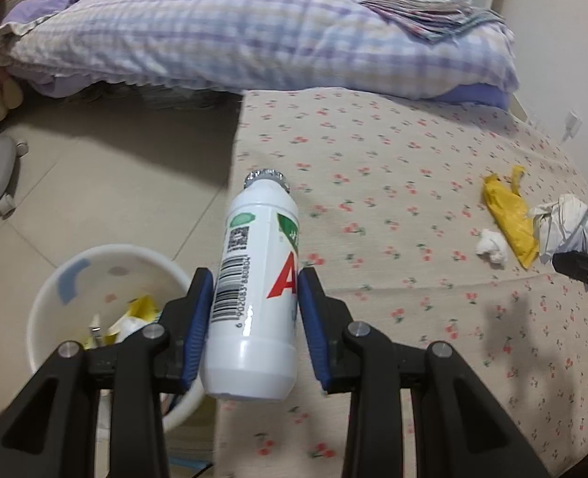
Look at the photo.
### is the camera less than 34 centimeters away from the bin located at (x=47, y=298)
(Y/N)
Y

### Estimate depth: the point at (x=388, y=62). (Unit: cm) Leave out the unit.
35

### How much distance separates the camera from the point at (x=416, y=319), in cm? Leave out the unit.
22

